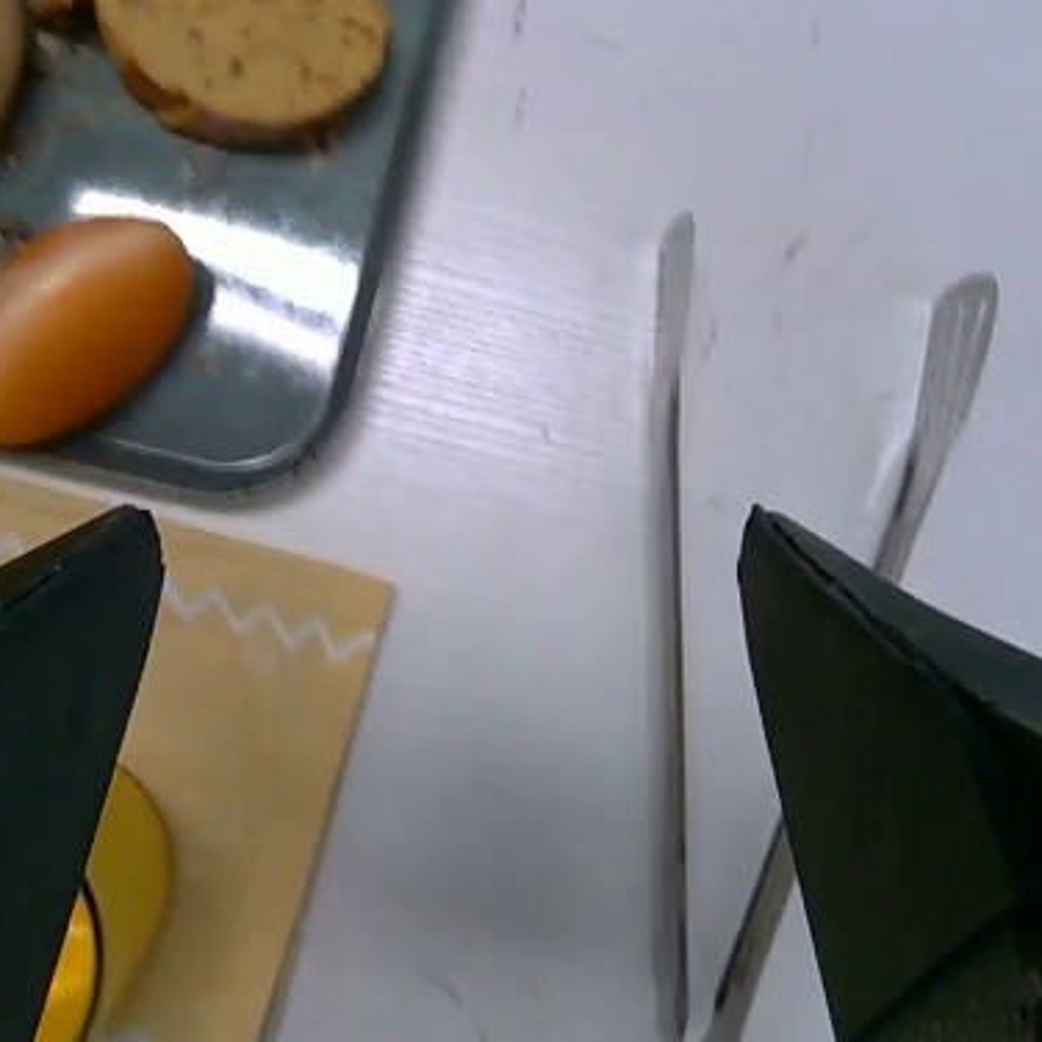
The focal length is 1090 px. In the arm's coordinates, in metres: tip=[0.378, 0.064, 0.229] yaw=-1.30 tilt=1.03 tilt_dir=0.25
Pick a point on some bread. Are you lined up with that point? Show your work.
Bread: at (245, 23)
Where the gripper would land if lowered straight down: (449, 556)
Offset right in the picture ≈ -0.067 m
Offset up in the picture ≈ 0.166 m
Picture right, in the arm's axes = (cos(yaw), sin(yaw)) = (cos(-1.30), sin(-1.30)) = (0.267, -0.964)
Picture up, in the arm's axes = (-sin(yaw), cos(yaw)) = (0.964, 0.267)
Move = offset right × picture right + offset up × picture up = -0.067 × (0.267, -0.964) + 0.166 × (0.964, 0.267) = (0.142, 0.109) m
Target = tip + move = (0.378, 0.064) + (0.142, 0.109) = (0.520, 0.173) m
Distance to move = √(0.142² + 0.109²) = 0.179 m
Lined up (within 0.02 m)? 0.179 ≥ 0.02, so no
